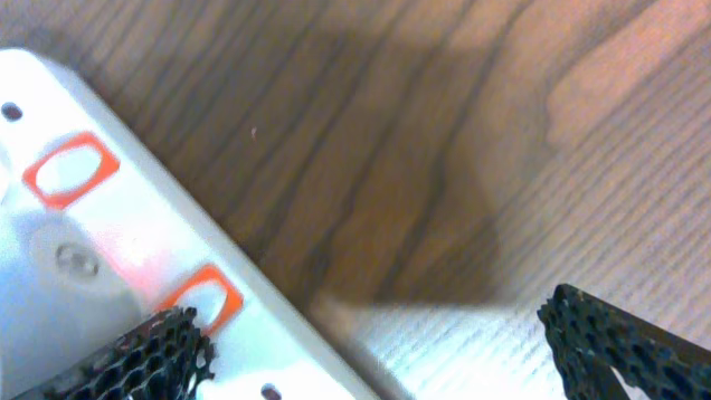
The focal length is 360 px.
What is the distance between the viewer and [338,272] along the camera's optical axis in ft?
0.402

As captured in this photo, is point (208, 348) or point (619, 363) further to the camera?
point (208, 348)

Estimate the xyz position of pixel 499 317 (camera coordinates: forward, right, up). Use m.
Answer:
(0.120, 0.048, -0.039)

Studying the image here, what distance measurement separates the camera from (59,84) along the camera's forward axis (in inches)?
4.24

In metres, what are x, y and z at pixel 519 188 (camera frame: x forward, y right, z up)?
(0.120, 0.054, 0.004)

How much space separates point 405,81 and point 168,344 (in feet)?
0.339

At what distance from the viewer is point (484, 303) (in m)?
0.120

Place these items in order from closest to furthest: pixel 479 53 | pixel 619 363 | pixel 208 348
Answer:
pixel 619 363
pixel 208 348
pixel 479 53

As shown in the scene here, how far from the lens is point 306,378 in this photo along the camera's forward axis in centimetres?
10.3

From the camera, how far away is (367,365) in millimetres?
122

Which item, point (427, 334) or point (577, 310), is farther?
point (427, 334)

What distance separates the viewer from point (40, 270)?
0.073 meters

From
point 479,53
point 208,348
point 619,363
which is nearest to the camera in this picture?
point 619,363

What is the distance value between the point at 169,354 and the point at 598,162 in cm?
13.8

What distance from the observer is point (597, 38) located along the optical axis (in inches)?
4.69

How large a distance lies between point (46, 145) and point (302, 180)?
0.075m

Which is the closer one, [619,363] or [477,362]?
[619,363]

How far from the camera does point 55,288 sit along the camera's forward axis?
0.074 m

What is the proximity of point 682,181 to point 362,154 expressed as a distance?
104 millimetres

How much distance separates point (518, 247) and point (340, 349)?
6.8 centimetres

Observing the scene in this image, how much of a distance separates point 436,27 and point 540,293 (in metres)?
0.095

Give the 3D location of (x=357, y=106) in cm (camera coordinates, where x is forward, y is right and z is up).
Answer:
(12.2, 0.1, 3.2)

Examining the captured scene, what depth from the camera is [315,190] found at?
12.3 centimetres
